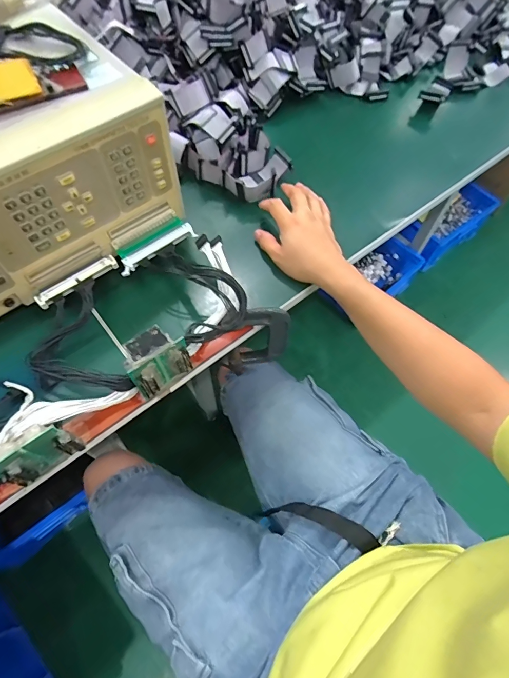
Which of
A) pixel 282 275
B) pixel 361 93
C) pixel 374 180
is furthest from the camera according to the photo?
pixel 374 180

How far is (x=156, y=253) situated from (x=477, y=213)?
1.415 m

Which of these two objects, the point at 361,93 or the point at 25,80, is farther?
the point at 361,93

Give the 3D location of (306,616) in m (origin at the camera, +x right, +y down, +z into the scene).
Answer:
(0.050, 0.272, 0.373)

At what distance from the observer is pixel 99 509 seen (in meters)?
0.561

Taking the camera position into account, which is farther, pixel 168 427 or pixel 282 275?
pixel 168 427

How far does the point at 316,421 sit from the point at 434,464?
0.809 m

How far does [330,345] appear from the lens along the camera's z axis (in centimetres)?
129.7

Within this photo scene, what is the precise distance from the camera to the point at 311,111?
2.474 ft

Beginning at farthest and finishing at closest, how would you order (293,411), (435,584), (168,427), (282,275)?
1. (168,427)
2. (293,411)
3. (282,275)
4. (435,584)

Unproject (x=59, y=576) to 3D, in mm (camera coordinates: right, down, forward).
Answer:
(-516, 629, 1006)

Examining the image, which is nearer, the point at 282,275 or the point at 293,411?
the point at 282,275

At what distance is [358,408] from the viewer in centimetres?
129.4

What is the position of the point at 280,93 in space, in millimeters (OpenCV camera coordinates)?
(46, -435, 674)

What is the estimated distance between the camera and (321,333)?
1296 millimetres

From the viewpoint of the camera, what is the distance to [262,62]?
653 millimetres

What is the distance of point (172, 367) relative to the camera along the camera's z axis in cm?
41.0

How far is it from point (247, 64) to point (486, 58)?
0.489 m

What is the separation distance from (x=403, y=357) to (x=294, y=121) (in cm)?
55.9

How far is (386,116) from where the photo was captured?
0.737 meters

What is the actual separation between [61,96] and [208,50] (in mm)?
353

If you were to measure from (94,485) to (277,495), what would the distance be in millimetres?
284

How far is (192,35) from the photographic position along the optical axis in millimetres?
624
